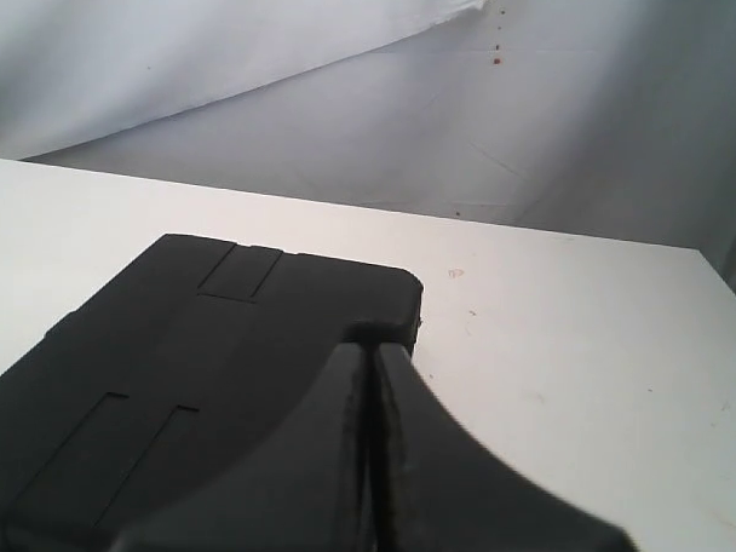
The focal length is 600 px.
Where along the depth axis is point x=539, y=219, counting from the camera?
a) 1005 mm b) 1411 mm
a
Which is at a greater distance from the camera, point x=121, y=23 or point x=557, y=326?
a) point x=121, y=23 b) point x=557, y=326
a
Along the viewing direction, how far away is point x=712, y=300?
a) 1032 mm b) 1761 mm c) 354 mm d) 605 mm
d
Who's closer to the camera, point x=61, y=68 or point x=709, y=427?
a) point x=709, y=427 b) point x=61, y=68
a
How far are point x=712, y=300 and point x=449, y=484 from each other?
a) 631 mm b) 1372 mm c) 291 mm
a
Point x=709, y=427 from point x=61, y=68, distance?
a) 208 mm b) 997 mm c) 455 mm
b
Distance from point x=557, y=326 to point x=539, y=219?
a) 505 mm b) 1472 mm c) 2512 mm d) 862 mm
a
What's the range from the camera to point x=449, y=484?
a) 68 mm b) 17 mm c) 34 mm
a
